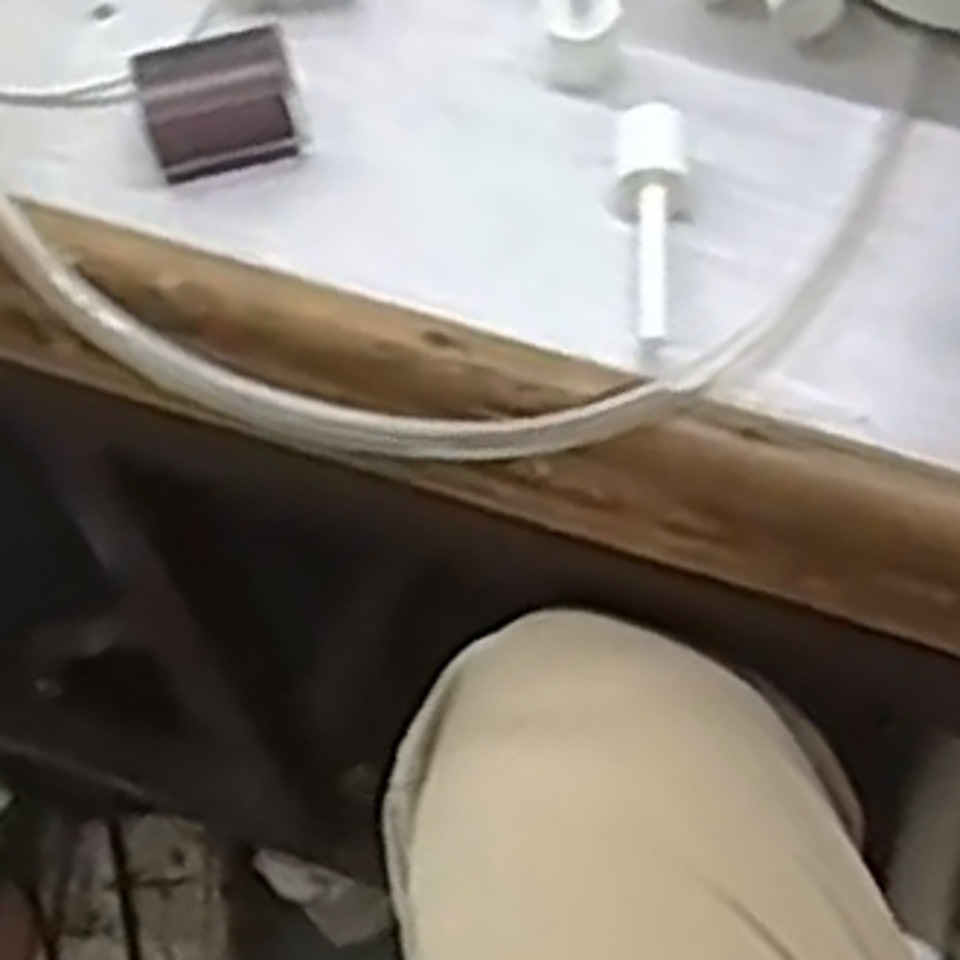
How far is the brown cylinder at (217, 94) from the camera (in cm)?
44.1
